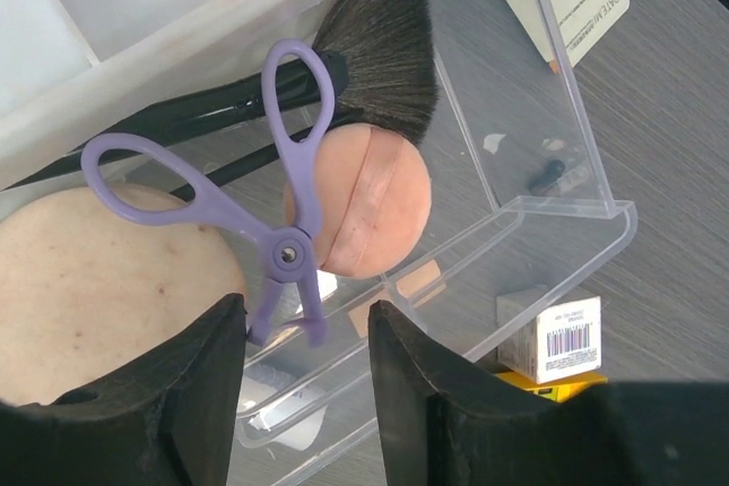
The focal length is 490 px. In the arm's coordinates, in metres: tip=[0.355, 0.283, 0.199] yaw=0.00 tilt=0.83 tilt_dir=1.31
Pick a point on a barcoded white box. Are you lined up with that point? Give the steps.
Barcoded white box: pixel (552, 352)
Going straight down, the gripper lands at: (299, 305)
Error right in the image ≈ 0.221 m
Error up in the image ≈ -0.070 m
Image right, in the arm's axes = (cos(yaw), sin(yaw)) = (cos(0.00), sin(0.00)) = (1.000, 0.000)
Image up, in the arm's axes = (-sin(yaw), cos(yaw)) = (0.000, 1.000)
Move = error right · image right + error up · image up = 0.221 · (1.000, 0.000) + (-0.070) · (0.000, 1.000) = (0.221, -0.070) m
New position = tip + move = (0.355, 0.283) + (0.221, -0.070) = (0.576, 0.213) m
Length of the move = √(0.221² + (-0.070)²) = 0.232 m
Lined up (within 0.02 m)? 0.232 ≥ 0.02, so no
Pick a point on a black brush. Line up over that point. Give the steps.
Black brush: pixel (372, 46)
Going straight down, the gripper lands at: (299, 305)
Error right in the image ≈ 0.032 m
Error up in the image ≈ 0.089 m
Image right, in the arm's axes = (cos(yaw), sin(yaw)) = (cos(0.00), sin(0.00)) = (1.000, 0.000)
Image up, in the arm's axes = (-sin(yaw), cos(yaw)) = (0.000, 1.000)
Move = error right · image right + error up · image up = 0.032 · (1.000, 0.000) + 0.089 · (0.000, 1.000) = (0.032, 0.089) m
New position = tip + move = (0.355, 0.283) + (0.032, 0.089) = (0.387, 0.372) m
Length of the move = √(0.032² + 0.089²) = 0.095 m
Lined up already (within 0.02 m)? 0.095 ≥ 0.02, so no
